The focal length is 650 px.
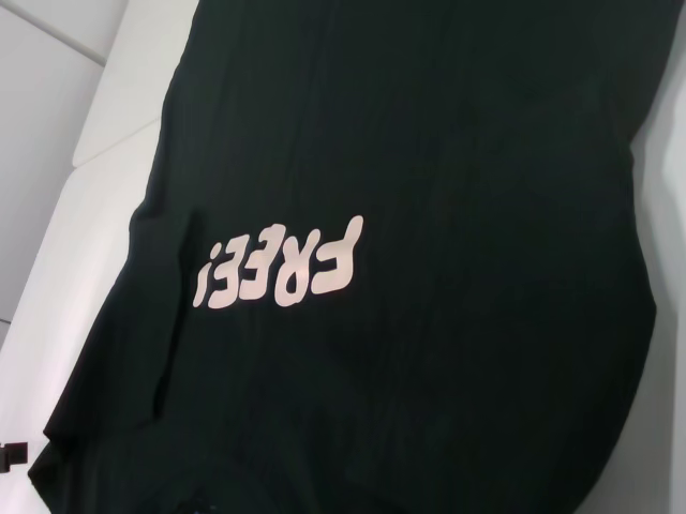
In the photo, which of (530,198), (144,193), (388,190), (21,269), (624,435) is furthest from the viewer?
(21,269)

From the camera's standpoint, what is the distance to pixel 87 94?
3.073 ft

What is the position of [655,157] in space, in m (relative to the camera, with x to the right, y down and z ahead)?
(0.119, -0.039, 0.254)

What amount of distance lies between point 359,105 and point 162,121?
11.83 inches

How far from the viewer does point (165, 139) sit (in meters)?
0.623

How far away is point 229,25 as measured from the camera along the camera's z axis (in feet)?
2.040

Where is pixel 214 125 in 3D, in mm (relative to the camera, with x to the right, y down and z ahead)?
(-116, -115, 563)

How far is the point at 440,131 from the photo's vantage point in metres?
0.348

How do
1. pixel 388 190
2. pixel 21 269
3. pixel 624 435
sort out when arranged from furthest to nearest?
pixel 21 269
pixel 388 190
pixel 624 435

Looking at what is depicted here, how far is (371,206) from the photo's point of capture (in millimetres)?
366

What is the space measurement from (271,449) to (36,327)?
46.9 centimetres

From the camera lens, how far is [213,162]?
0.538m

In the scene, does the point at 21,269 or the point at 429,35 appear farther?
the point at 21,269

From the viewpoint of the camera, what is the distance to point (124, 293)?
536mm

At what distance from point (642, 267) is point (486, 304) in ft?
0.217

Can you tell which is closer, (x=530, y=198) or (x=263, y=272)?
(x=530, y=198)

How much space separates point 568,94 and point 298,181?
0.193m

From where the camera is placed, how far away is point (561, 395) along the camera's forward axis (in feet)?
0.793

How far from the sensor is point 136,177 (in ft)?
2.184

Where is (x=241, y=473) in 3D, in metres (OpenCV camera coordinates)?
(-0.059, 0.118, 0.357)

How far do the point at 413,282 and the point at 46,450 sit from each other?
37.0 centimetres

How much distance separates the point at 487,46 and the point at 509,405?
19.3 cm

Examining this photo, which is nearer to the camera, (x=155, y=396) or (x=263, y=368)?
(x=263, y=368)
